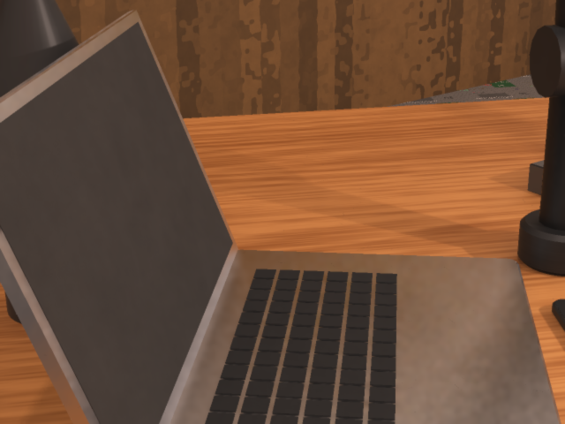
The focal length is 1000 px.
Which one is closer up, the laptop at column 215, row 313 or pixel column 33, row 272? Answer in JSON. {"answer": "pixel column 33, row 272"}
How far back is pixel column 330, row 367 relative to pixel column 59, row 390, as seen by the camera in centimetres? Answer in JSON. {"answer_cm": 15.6}
Let me check the distance from pixel column 33, row 272 to the laptop at column 215, row 313. (Unit: centimetres) Answer in JSON. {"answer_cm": 25.0}
Check whether the distance from the camera to pixel column 347, row 353 exceeds 90 cm. Answer in JSON. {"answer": false}
